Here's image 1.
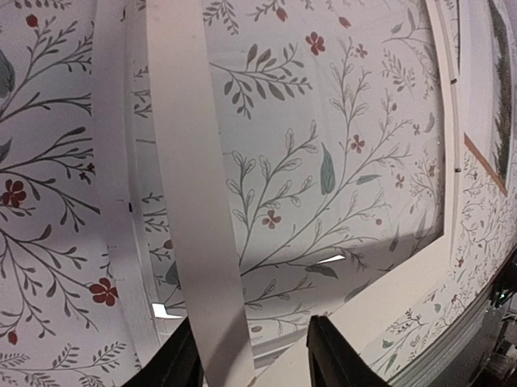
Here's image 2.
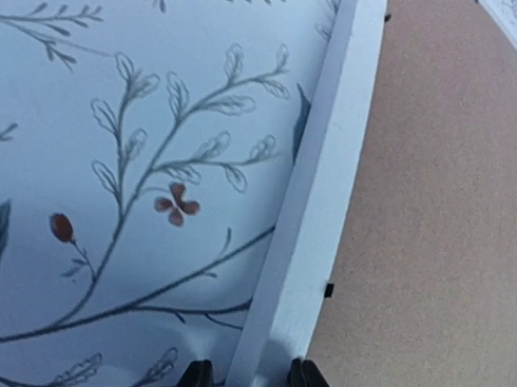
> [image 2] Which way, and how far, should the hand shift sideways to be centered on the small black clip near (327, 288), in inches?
Right 1.0 in.
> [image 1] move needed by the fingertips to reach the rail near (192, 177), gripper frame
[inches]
Left 0.8 in; up 2.2 in; forward 0.5 in.
